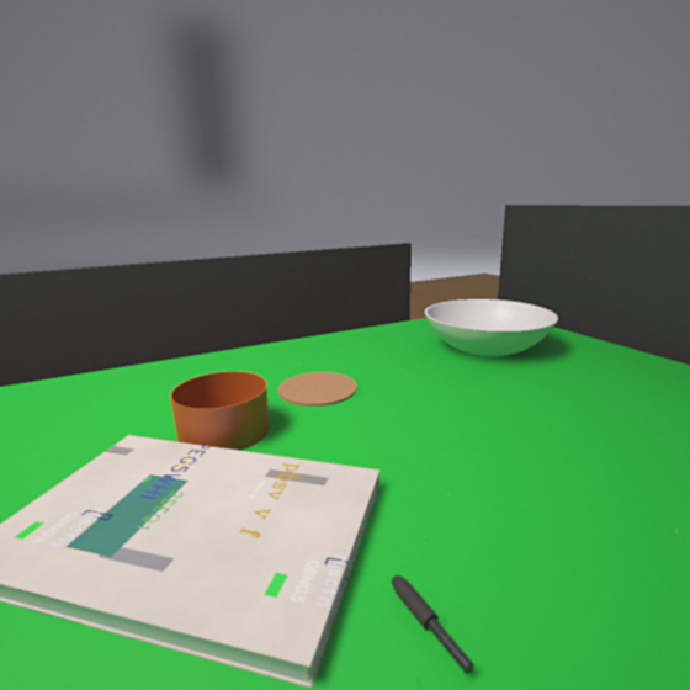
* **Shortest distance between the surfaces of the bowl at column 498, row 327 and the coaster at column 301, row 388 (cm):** 16
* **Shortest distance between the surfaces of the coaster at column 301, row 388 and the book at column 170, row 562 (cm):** 12
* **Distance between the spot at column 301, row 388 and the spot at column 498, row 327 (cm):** 37
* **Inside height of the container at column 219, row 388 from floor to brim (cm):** 4
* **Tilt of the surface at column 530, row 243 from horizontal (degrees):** 90
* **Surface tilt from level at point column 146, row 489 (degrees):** 0
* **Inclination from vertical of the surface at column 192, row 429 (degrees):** 1
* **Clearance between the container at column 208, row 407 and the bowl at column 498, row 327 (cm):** 28
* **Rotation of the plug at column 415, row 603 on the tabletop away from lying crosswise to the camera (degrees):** 61
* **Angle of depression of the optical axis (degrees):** 18
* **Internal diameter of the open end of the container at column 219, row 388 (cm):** 9
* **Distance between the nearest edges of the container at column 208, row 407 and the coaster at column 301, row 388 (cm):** 4
